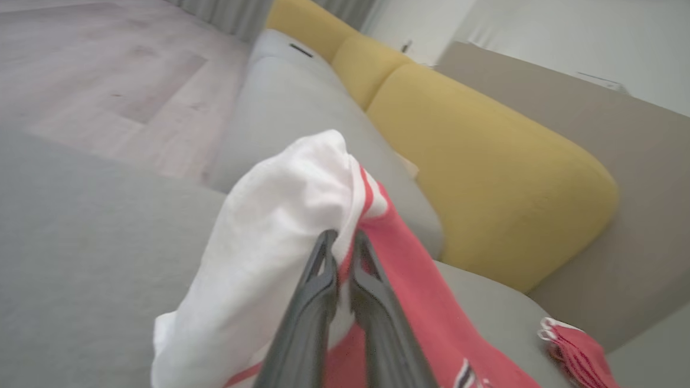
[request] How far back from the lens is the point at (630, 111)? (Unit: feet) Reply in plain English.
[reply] 2.7 feet, roughly.
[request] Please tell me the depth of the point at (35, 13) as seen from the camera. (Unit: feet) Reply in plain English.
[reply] I'd say 4.2 feet.
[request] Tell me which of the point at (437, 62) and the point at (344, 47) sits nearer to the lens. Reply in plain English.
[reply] Should be the point at (437, 62).
